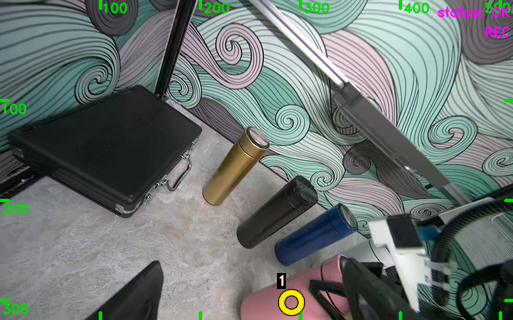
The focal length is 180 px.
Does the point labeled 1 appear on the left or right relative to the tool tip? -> right
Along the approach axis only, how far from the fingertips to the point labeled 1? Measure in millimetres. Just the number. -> 90
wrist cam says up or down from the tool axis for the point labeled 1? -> down
